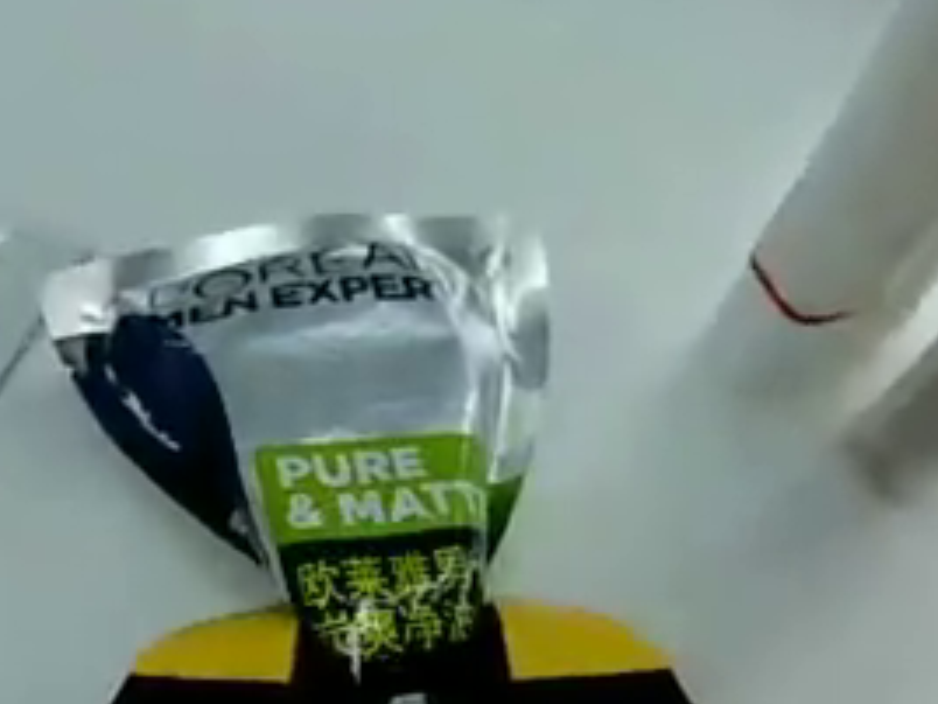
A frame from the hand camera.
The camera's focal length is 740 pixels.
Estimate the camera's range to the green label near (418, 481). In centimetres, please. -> 11.4 cm
